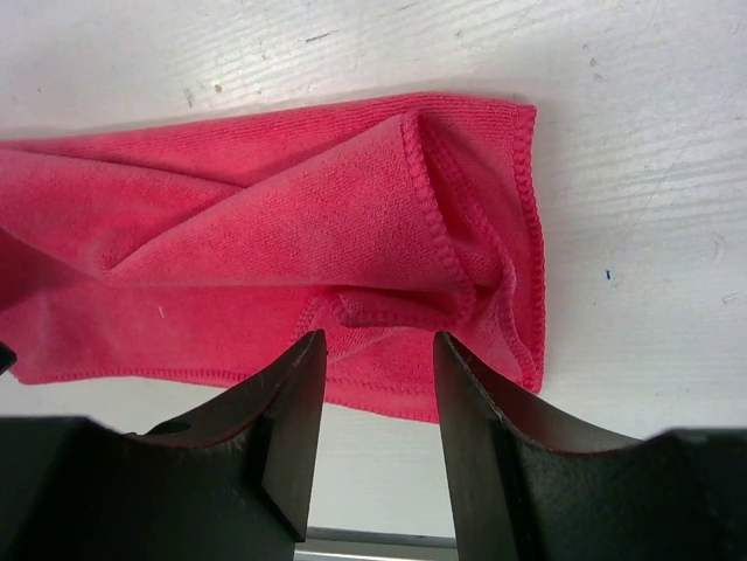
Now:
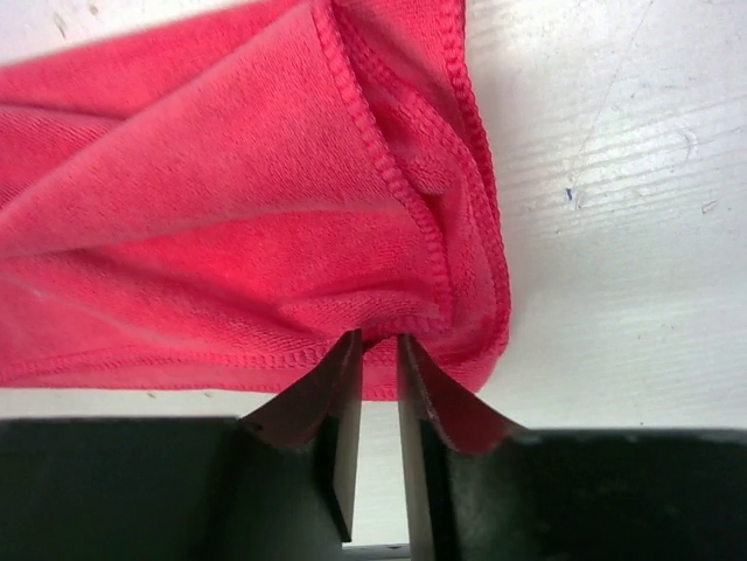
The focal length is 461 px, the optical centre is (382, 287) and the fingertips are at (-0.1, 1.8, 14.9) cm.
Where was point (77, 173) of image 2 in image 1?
[199, 229]
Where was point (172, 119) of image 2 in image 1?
[279, 195]
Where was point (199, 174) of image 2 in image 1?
[296, 241]
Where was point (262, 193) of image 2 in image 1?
[344, 263]
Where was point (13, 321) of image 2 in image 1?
[113, 336]
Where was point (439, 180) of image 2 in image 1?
[489, 274]
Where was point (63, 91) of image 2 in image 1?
[189, 156]
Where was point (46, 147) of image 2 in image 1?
[173, 203]
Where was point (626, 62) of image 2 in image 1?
[669, 176]
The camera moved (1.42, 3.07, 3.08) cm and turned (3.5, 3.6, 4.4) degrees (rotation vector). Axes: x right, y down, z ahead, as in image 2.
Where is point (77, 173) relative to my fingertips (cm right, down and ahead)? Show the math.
Same point in image 1: (199, 229)
Lens distortion: small
Without the rotation = (199, 229) rotated by (-3.5, -3.6, -4.4) degrees = (163, 272)
Parallax in y = 272 - 173 = 99 px
Pixels from centre = 272 - 287 = -15 px
Depth = (focal length × move down - pixels from centre × move ahead) / parallax = (461 × 3.07 - (-15) × 3.08) / 99 = (1415.27 - (-46.2)) / 99 = 1461.47 / 99 = 14.8 cm
Right of the camera ≈ -10.0 cm
Down from the camera ≈ -3.7 cm
Offset = (right, down, depth) - fingertips = (-10.0, -3.7, 14.8) - (-0.1, 1.8, 14.9) = (-9.9, -5.5, -0.1) cm
If I closed now, would that point be between the fingertips? no
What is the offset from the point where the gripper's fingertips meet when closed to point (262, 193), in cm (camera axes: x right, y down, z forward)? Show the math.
Same point in image 1: (344, 263)
Lens distortion: small
Without the rotation = (344, 263) rotated by (-3.5, -3.6, -4.4) degrees = (314, 295)
Parallax in y = 295 - 193 = 102 px
Pixels from centre = 295 - 287 = 8 px
Depth = (focal length × move down - pixels from centre × move ahead) / parallax = (461 × 3.07 - 8 × 3.08) / 102 = (1415.27 - 24.64) / 102 = 1390.63 / 102 = 13.6 cm
Right of the camera = (x - centre x) × depth / focal length = (262 - 382) × 13.6 / 461 = -3.5 cm
Down from the camera = (y - centre y) × depth / focal length = (193 - 287) × 13.6 / 461 = -2.8 cm
Offset = (right, down, depth) - fingertips = (-3.5, -2.8, 13.6) - (-0.1, 1.8, 14.9) = (-3.4, -4.6, -1.3) cm
If I closed now, would that point be between the fingertips? no
